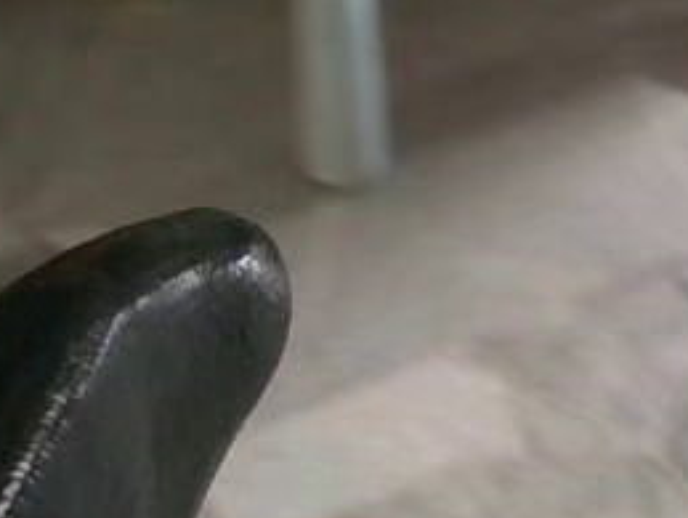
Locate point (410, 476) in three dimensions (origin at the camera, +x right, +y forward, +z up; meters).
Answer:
(0.056, 0.901, -0.178)

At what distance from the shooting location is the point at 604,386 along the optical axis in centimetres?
93.5

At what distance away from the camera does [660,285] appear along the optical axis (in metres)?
1.001

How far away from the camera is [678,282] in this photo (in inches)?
39.43

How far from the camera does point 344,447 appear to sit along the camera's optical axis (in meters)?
0.922

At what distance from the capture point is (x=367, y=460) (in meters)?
0.913

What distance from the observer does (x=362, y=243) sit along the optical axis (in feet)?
3.472

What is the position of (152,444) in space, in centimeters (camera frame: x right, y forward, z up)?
(-1.3, 8.2, -1.3)

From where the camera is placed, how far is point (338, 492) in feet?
2.952

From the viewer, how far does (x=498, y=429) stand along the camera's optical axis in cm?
91.8

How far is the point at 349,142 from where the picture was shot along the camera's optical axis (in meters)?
1.068
